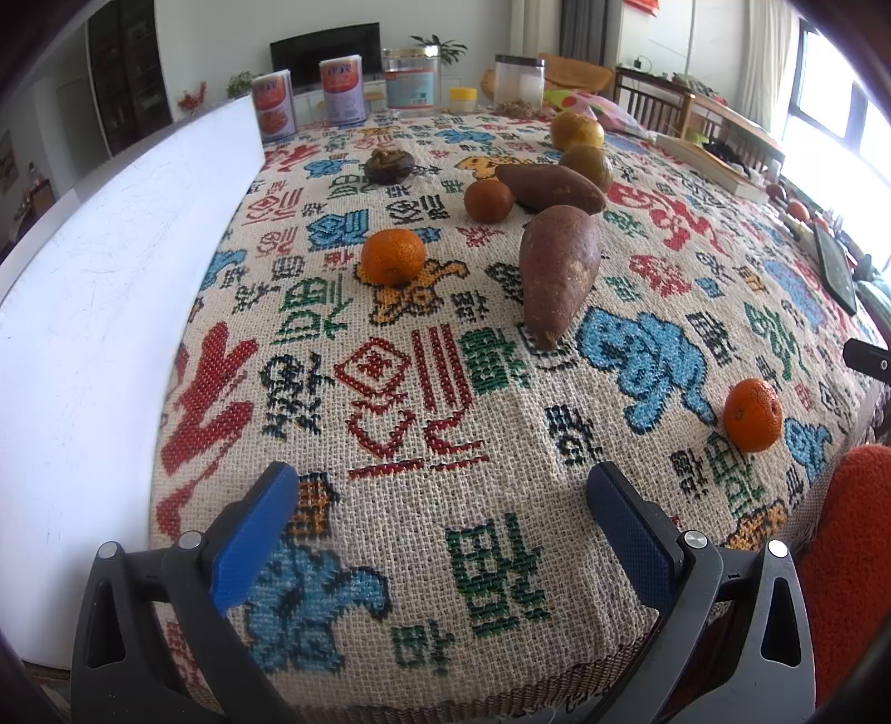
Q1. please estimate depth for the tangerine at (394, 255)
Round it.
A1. About 0.16 m.

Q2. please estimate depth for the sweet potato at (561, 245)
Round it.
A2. About 0.14 m.

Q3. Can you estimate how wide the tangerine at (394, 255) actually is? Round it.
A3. The tangerine at (394, 255): about 0.03 m.

